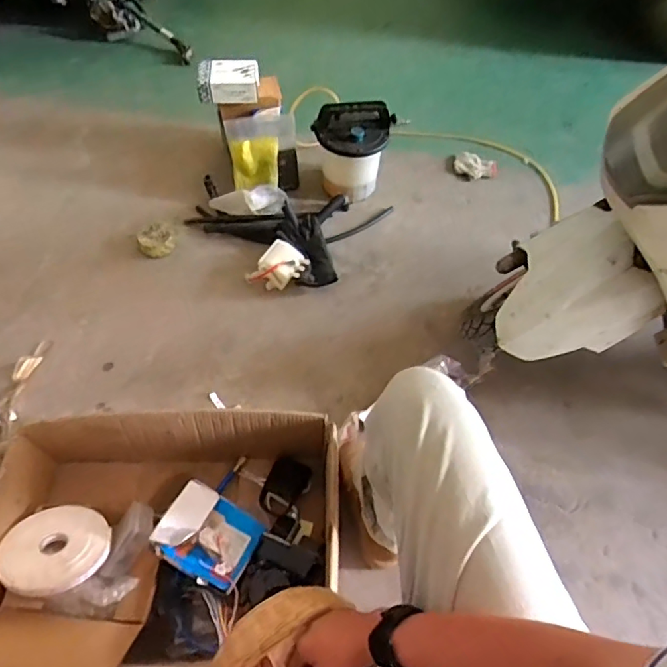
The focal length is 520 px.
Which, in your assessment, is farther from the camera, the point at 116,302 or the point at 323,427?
the point at 116,302

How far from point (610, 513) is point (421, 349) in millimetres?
494

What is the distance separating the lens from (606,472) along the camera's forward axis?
3.418 ft

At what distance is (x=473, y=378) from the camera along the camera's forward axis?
1.128 metres

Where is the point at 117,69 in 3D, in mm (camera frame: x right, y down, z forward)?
(-756, -921, 1815)

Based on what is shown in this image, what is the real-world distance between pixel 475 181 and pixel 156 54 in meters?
1.226

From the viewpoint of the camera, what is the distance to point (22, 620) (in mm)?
796

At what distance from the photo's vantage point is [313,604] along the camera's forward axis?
23.47 inches

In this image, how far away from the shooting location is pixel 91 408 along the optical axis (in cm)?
110.9

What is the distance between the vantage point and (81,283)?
127.6cm

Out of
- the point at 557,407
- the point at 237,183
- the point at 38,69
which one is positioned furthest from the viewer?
the point at 38,69

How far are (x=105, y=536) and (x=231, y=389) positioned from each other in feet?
1.269

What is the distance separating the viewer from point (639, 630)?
910 mm

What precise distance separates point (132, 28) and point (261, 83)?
0.760 metres

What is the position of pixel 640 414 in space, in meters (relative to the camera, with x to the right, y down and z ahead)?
(0.690, 0.182, 1.166)

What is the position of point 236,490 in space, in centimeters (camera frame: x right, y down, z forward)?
(-18.7, 30.3, 100.3)

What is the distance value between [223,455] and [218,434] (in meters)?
0.094

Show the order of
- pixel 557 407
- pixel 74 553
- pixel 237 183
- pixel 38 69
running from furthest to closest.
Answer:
pixel 38 69, pixel 237 183, pixel 557 407, pixel 74 553

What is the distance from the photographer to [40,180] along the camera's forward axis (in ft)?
4.835

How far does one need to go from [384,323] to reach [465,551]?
72.5 centimetres

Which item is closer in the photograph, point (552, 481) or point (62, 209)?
point (552, 481)

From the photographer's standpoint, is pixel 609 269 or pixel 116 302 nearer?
pixel 609 269

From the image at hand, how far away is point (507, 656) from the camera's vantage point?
0.407m
